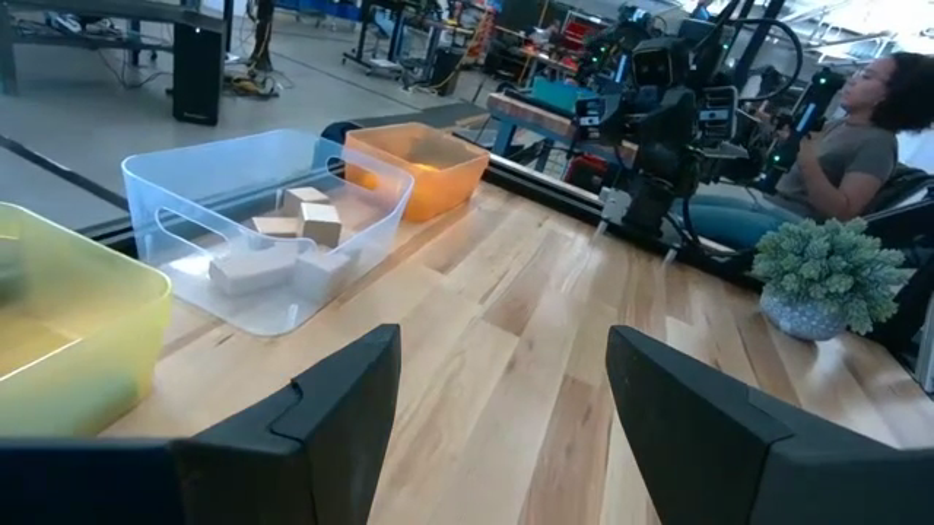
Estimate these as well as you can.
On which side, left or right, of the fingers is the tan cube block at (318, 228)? Left.
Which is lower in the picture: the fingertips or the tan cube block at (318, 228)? The fingertips.
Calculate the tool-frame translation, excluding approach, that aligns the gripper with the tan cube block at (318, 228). 131 mm to the left and 44 mm down.
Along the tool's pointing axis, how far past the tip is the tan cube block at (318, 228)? 267 mm.
